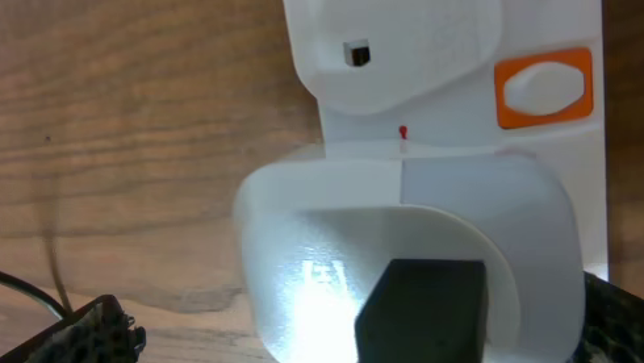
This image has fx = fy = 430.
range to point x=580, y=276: 7.6 centimeters.
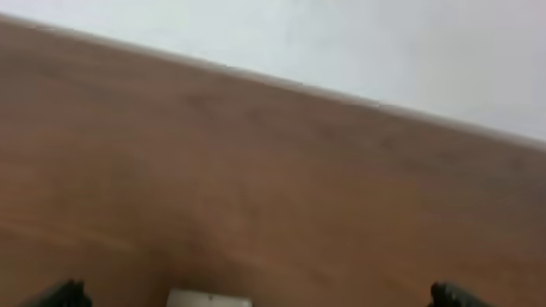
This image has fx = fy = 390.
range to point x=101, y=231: 35.2 centimeters.
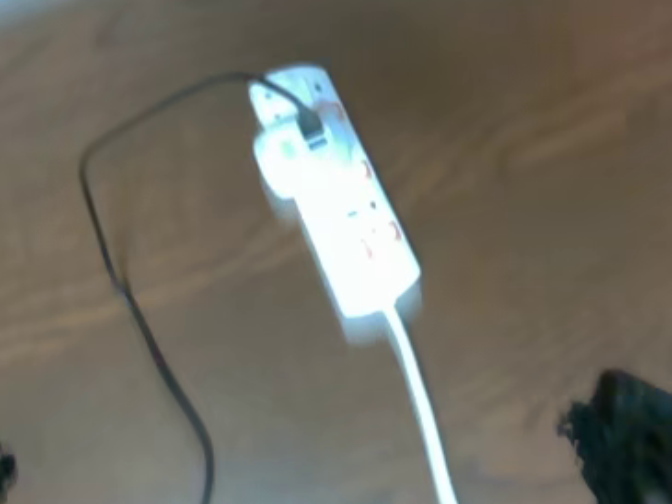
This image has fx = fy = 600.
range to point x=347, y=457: 44.5 centimeters.
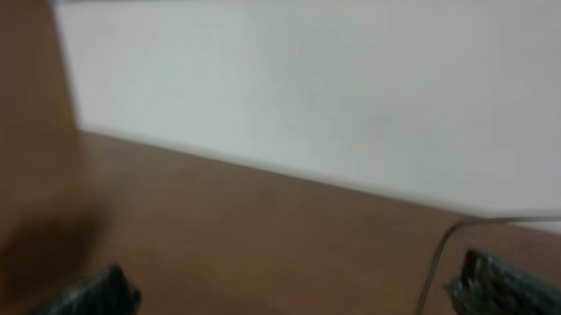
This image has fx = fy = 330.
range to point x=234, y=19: 66.2 centimeters.
